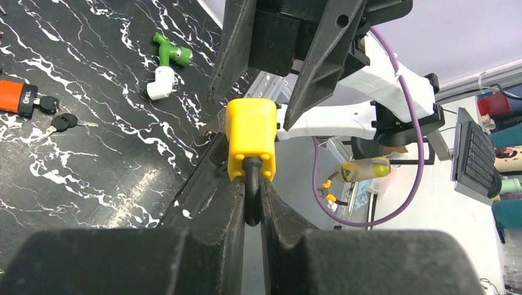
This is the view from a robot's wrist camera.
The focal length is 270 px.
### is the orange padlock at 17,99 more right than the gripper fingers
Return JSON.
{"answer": false}

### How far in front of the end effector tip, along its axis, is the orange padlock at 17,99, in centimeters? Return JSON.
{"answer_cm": 21.5}

